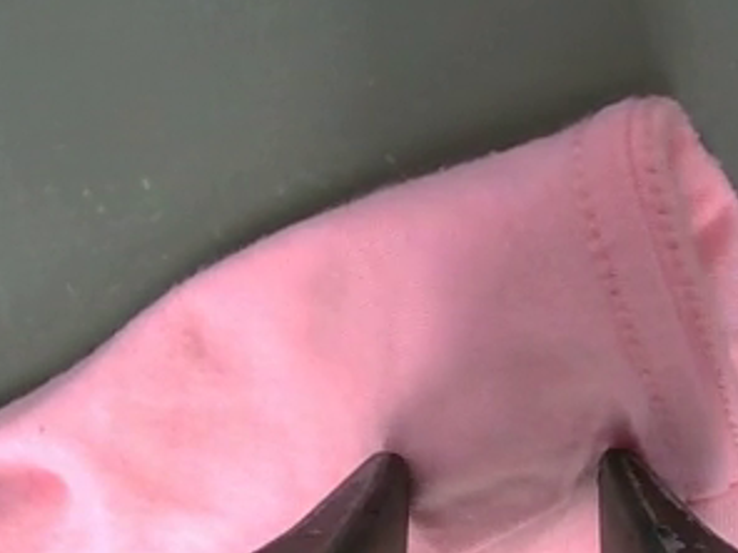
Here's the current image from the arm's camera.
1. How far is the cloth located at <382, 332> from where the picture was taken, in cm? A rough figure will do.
about 15 centimetres
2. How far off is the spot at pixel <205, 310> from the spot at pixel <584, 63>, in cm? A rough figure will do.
about 6 centimetres
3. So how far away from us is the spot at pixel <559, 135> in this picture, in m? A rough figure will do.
about 0.13 metres
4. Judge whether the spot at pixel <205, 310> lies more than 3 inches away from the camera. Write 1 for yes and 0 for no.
1
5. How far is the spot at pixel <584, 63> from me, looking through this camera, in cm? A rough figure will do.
about 12 centimetres
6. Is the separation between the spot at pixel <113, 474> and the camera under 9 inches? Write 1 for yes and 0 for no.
1
